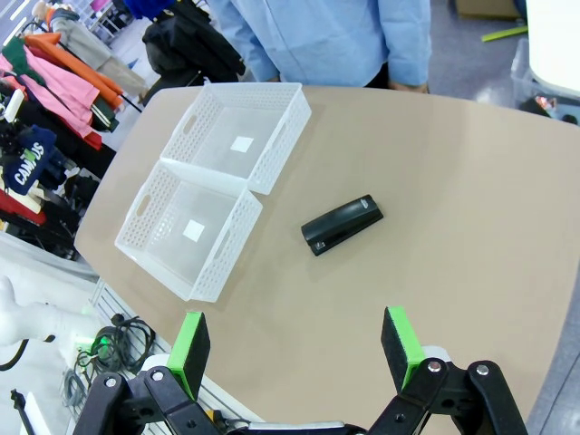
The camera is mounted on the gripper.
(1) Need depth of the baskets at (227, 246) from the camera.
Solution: ~0.531 meters.
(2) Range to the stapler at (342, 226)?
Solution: ~0.458 meters.
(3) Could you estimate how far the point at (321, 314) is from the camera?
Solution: ~0.462 meters.
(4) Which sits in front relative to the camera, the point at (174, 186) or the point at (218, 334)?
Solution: The point at (218, 334).
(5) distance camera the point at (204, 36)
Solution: ~1.939 meters.
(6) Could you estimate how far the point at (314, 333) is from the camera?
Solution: ~0.455 meters.
